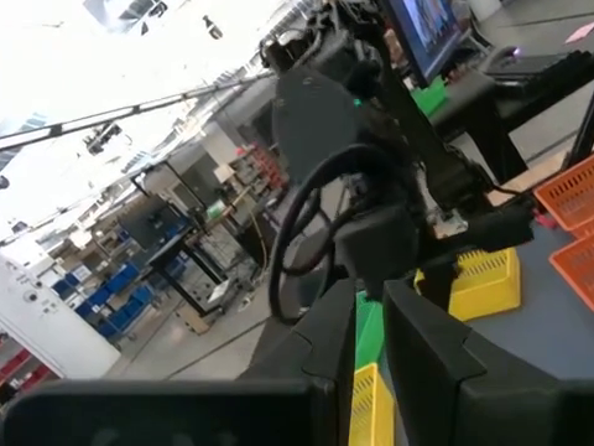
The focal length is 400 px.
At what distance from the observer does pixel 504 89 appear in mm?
923

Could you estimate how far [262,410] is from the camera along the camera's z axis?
0.035 metres

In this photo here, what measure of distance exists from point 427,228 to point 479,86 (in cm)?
81.2

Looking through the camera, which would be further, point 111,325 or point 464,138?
point 111,325

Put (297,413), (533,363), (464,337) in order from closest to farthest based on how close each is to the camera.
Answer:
(297,413) → (464,337) → (533,363)

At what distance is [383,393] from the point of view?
1.678 feet

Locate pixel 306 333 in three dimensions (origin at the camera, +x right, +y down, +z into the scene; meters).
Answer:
(0.002, 0.020, 0.072)

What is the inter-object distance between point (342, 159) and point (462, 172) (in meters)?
0.406

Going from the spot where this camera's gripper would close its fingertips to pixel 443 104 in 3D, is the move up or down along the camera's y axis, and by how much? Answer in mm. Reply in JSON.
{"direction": "up", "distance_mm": 321}

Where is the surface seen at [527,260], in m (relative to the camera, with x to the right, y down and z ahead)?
(0.326, 0.053, 0.537)

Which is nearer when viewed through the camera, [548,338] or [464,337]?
[464,337]

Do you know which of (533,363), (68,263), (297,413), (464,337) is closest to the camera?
(297,413)

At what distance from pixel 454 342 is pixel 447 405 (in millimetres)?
11

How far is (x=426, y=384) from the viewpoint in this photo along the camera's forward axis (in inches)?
2.77

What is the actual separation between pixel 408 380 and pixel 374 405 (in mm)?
458

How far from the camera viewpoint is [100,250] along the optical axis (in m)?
4.433

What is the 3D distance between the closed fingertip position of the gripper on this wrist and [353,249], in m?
0.161

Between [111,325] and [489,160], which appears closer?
[489,160]

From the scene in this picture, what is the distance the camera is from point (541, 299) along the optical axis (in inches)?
18.41

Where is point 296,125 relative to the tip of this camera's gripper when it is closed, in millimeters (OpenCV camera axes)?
(-20, -87, 170)

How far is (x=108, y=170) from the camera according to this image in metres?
4.360

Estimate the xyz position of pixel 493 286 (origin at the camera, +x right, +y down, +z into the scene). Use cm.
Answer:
(24.9, 8.1, 48.7)

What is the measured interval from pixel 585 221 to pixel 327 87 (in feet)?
1.492

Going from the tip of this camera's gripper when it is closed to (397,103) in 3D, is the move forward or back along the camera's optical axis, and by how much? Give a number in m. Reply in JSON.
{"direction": "forward", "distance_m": 0.469}

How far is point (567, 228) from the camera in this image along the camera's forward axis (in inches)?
18.97

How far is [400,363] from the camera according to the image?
8.5 centimetres

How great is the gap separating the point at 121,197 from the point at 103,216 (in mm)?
278
